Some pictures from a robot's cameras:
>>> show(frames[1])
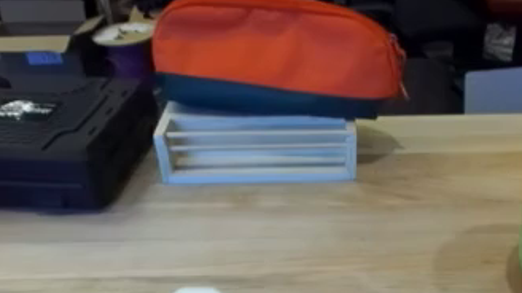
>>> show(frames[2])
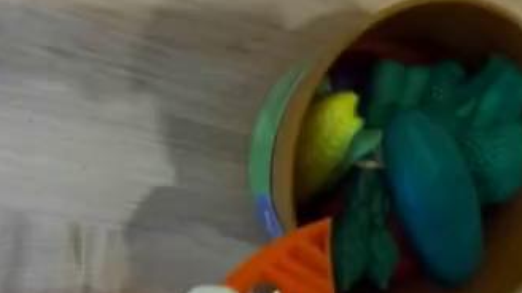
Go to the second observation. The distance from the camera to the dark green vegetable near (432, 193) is 22.7 centimetres.
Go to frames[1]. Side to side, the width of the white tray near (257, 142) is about 6.0 centimetres.
